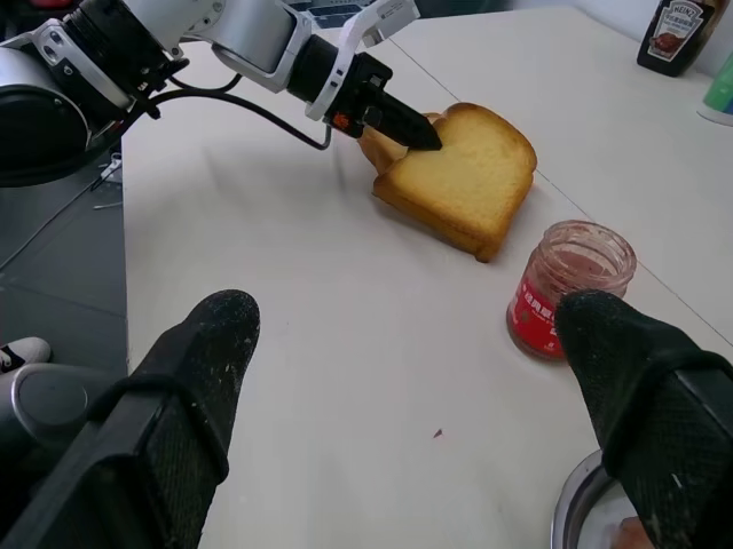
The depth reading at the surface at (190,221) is 37 centimeters.
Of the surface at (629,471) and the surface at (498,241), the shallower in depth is the surface at (629,471).
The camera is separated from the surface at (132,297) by 32 centimeters.
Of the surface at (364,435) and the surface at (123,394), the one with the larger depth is the surface at (364,435).
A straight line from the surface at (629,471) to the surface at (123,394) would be 8 centimeters long.
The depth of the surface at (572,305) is 10 centimeters.
